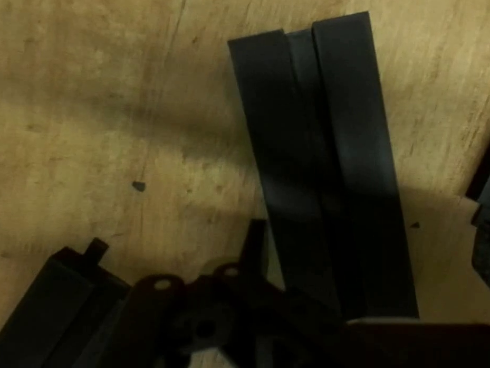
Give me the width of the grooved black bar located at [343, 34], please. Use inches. Around 1.0in, I'd say.
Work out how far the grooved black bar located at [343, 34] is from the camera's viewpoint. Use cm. I'd say 17.2cm.
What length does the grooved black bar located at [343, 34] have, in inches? About 5.7in.
